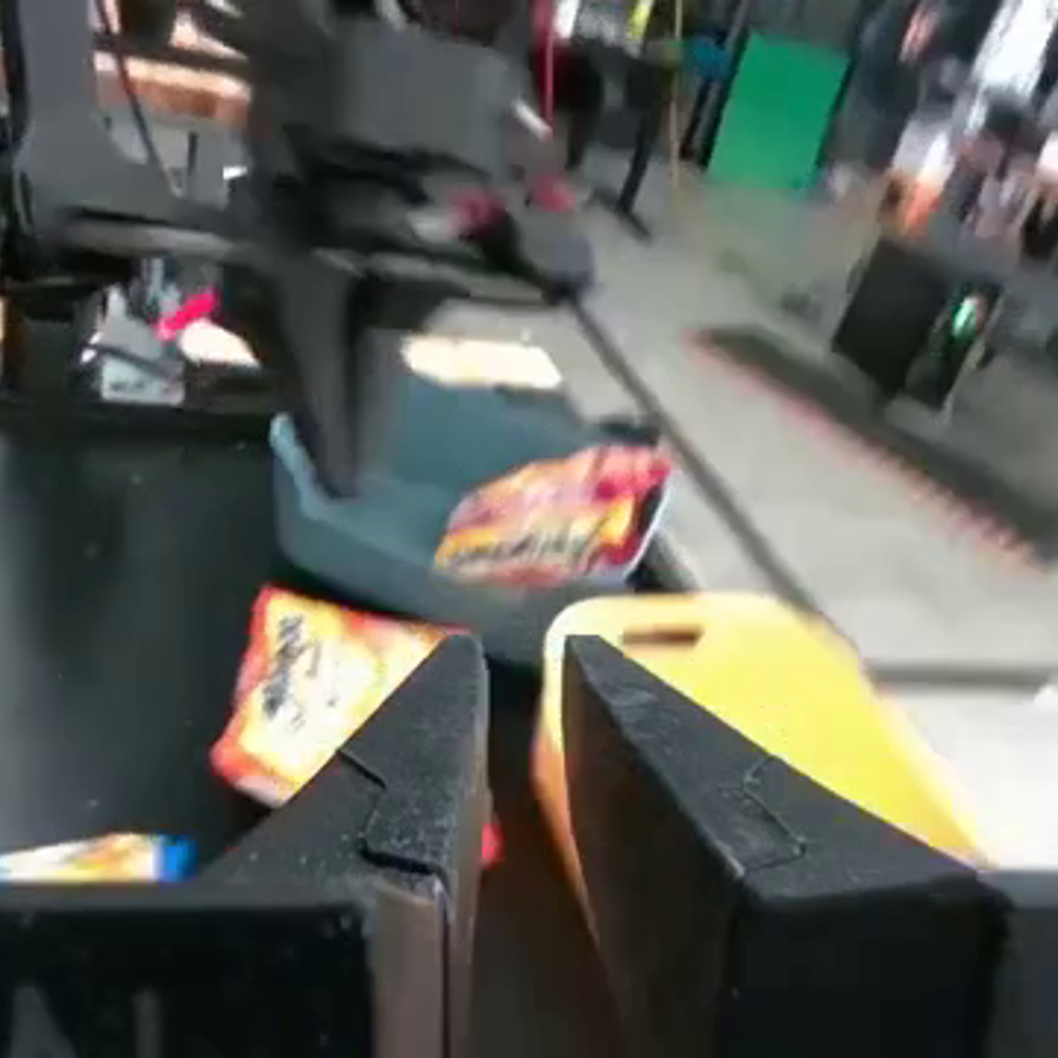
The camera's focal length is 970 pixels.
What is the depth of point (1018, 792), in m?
1.794
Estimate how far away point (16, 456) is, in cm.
55.9
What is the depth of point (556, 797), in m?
0.409
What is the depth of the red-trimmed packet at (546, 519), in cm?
52.3
